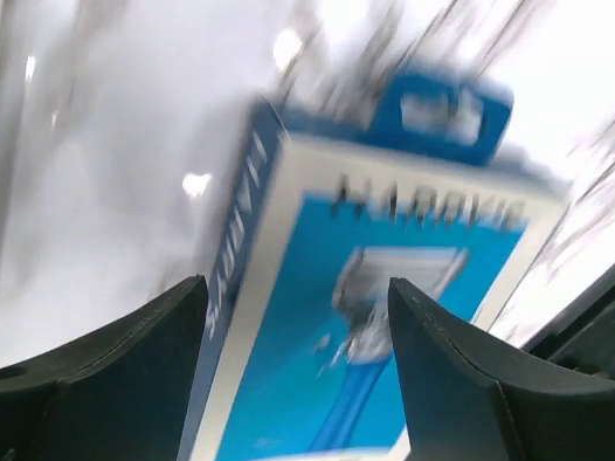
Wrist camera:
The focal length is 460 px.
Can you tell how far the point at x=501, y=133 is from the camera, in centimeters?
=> The point at x=501, y=133 has a depth from the camera of 17.9 cm.
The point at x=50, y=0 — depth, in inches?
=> The depth of the point at x=50, y=0 is 4.6 in.
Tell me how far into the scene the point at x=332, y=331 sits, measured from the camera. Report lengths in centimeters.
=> The estimated depth of the point at x=332, y=331 from the camera is 16.2 cm.
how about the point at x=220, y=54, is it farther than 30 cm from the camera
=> nope
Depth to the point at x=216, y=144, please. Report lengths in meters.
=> In camera coordinates, the point at x=216, y=144 has a depth of 0.150 m.
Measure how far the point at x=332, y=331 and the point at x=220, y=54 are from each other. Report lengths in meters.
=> The distance of the point at x=332, y=331 from the point at x=220, y=54 is about 0.098 m.
